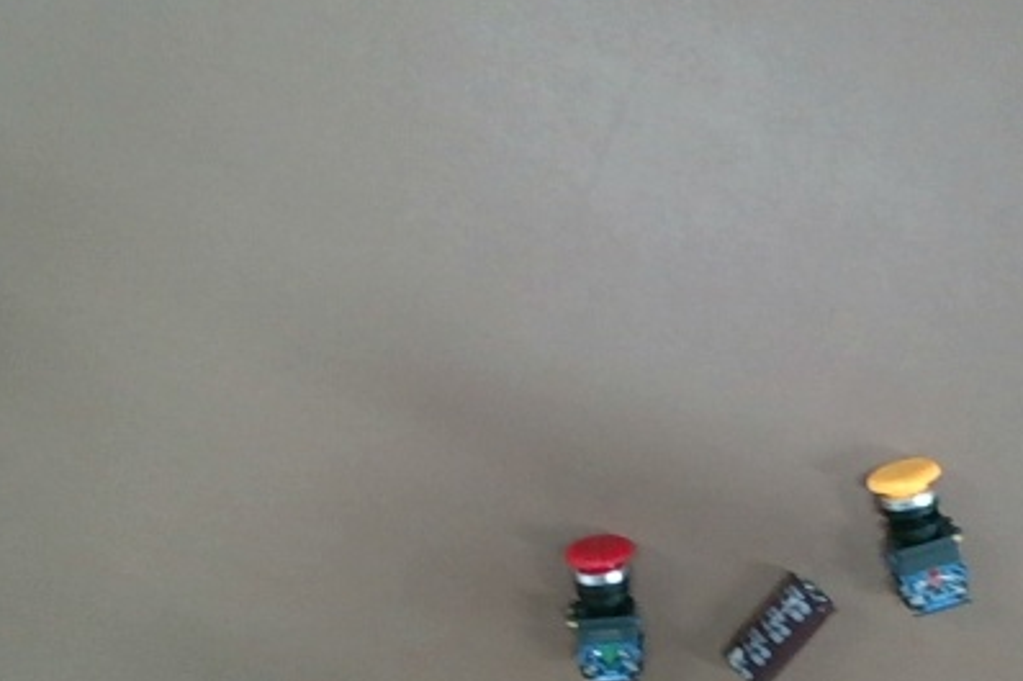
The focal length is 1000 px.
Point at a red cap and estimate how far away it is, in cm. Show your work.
Position in the image: (597, 553)
Edges: (566, 555), (631, 555)
Size in the image = 631 - 566 = 65 px
Actual size ≈ 3.5 cm
Distance from the camera = focal length * actual size / size in the image = 1000 * 3.5 / 65 = 53.8 cm
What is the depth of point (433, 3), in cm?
52.3
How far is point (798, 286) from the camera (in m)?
0.539
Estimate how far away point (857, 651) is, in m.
0.570
